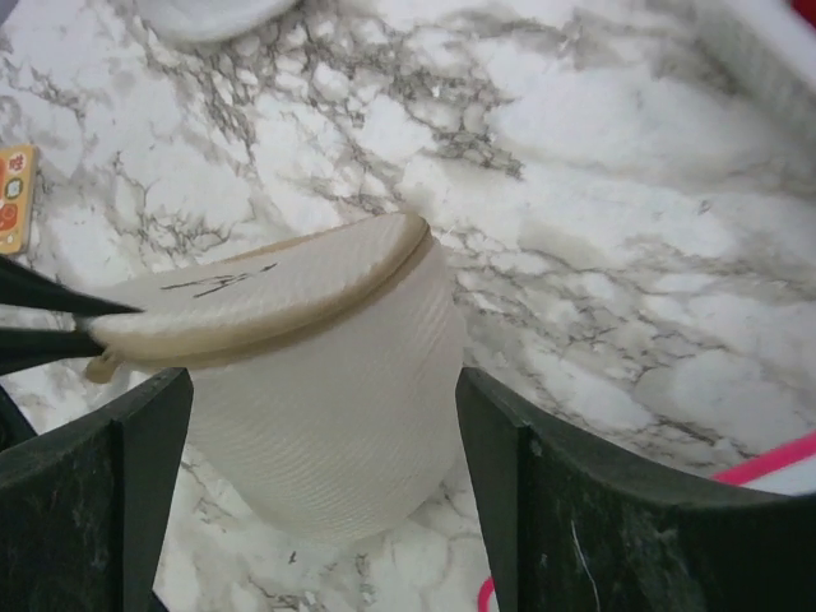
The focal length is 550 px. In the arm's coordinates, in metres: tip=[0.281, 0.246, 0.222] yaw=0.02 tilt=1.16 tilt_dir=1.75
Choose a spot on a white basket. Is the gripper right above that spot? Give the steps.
White basket: at (793, 47)
Where the gripper would land: (407, 406)
Offset right in the picture ≈ 0.165 m
Offset up in the picture ≈ 0.135 m
Picture right, in the arm's axes = (cos(yaw), sin(yaw)) = (cos(0.02), sin(0.02)) = (1.000, 0.020)
Picture up, in the arm's axes = (-sin(yaw), cos(yaw)) = (-0.020, 1.000)
Move = offset right * picture right + offset up * picture up = 0.165 * (1.000, 0.020) + 0.135 * (-0.020, 1.000) = (0.162, 0.138) m
Target = tip + move = (0.281, 0.246) + (0.162, 0.138) = (0.443, 0.384) m
Length of the move = sqrt(0.162^2 + 0.138^2) = 0.213 m
Lined up (within 0.02 m)? 0.213 >= 0.02, so no
